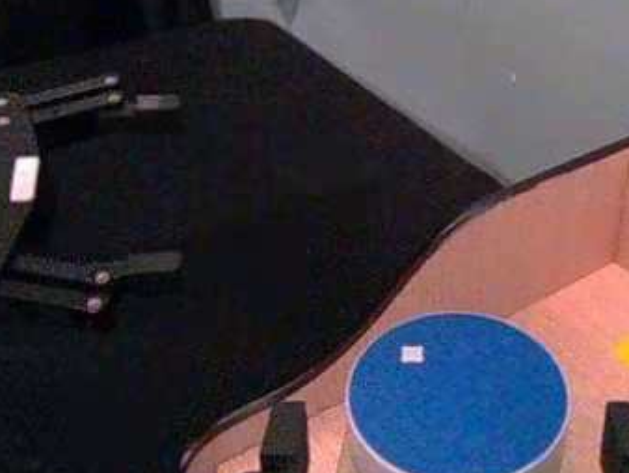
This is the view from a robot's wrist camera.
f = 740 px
Seen from the camera, which is farther off, the spot at pixel (572, 323) or the watermelon frost at (458, 403)?
The spot at pixel (572, 323).

Can you tell how far the spot at pixel (451, 451) is from the camera?
141 mm.

In this picture, how far from the camera is the spot at pixel (201, 263)?
457 mm.

How far back from the lens is the spot at pixel (603, 229)?
272 mm.

Please tell me whether the spot at pixel (302, 127) or the spot at pixel (555, 0) is farther from the camera.
The spot at pixel (302, 127).

Give me the depth of the spot at pixel (321, 123).
584 mm.

How far does the spot at pixel (201, 263) sit from the watermelon frost at (458, 403)?
324 mm.

How far are the spot at pixel (302, 127) and the spot at pixel (572, 323) from each other?
354 mm.

